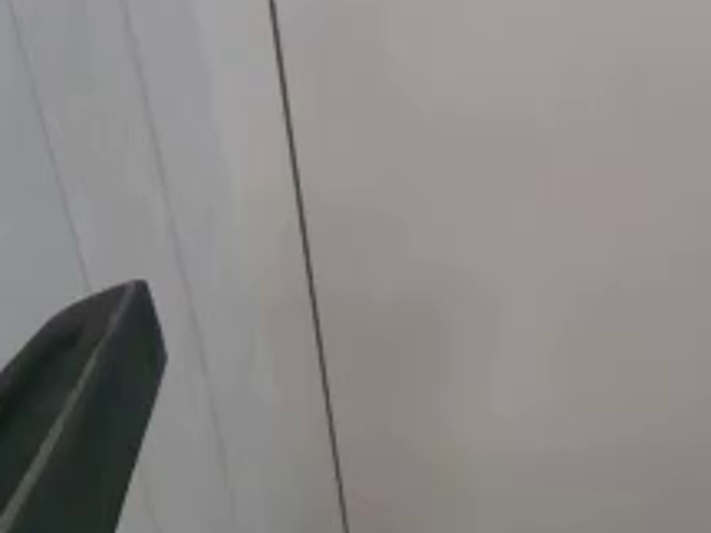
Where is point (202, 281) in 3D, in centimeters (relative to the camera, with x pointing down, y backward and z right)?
(0.8, -50.1, -6.7)

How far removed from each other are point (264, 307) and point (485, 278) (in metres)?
0.12

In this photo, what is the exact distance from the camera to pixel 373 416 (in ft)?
2.12

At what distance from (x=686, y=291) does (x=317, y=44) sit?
240mm

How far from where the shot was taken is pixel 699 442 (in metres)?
0.64

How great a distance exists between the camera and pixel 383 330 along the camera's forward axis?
61.5 cm

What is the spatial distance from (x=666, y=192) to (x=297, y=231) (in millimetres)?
196

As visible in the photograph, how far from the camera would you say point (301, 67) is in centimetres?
53.8

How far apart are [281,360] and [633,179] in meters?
0.23

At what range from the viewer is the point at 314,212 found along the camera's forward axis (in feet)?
1.90

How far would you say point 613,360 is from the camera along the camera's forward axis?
0.61 meters

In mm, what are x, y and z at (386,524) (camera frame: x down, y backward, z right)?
(169, -696, 22)

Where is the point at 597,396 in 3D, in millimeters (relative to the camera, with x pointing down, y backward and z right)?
(78, -628, 146)

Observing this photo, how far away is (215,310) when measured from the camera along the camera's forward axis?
0.52 metres

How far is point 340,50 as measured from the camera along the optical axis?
532mm

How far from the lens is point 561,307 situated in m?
0.60

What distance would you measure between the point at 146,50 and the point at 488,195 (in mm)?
202
